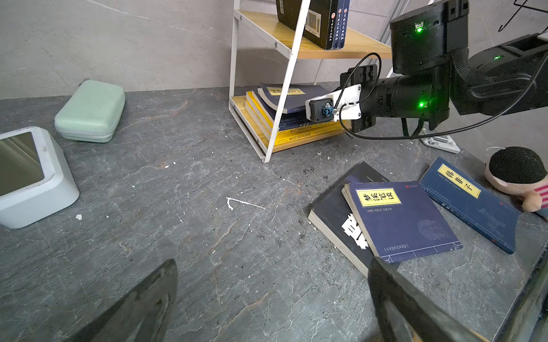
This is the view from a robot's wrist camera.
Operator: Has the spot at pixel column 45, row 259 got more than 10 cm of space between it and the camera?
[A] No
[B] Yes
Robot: [B] Yes
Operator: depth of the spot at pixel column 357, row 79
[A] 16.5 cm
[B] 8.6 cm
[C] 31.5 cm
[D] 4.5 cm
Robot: [C] 31.5 cm
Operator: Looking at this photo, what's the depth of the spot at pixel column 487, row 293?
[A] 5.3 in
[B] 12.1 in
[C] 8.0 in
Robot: [B] 12.1 in
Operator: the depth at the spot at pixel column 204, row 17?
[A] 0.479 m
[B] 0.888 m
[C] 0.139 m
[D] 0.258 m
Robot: [A] 0.479 m
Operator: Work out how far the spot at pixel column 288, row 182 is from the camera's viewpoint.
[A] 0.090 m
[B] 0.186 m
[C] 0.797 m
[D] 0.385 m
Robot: [D] 0.385 m
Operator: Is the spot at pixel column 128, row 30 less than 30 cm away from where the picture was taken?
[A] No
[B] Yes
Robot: [A] No
